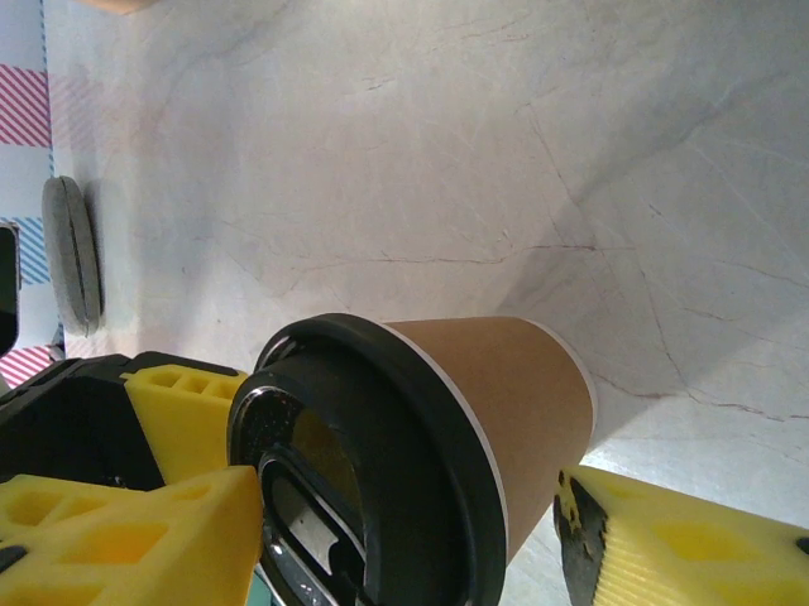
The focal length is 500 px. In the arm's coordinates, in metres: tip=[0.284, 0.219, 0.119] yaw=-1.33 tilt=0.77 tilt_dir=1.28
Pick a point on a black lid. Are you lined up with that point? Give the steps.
Black lid: pixel (420, 542)
Spot straight below the gripper: (443, 471)
Offset right in the image ≈ -0.001 m
Offset up in the image ≈ -0.012 m
Image right, in the arm's axes = (cos(yaw), sin(yaw)) = (cos(-1.33), sin(-1.33)) = (0.238, -0.971)
Image up, in the arm's axes = (-sin(yaw), cos(yaw)) = (0.971, 0.238)
Move = offset right × image right + offset up × image up = -0.001 × (0.238, -0.971) + (-0.012) × (0.971, 0.238) = (-0.012, -0.002) m
Goal = tip + move = (0.284, 0.219) + (-0.012, -0.002) = (0.272, 0.217) m
Length of the move = √((-0.012)² + (-0.002)²) = 0.012 m
Lined up (within 0.02 m)? 0.012 < 0.02, so yes
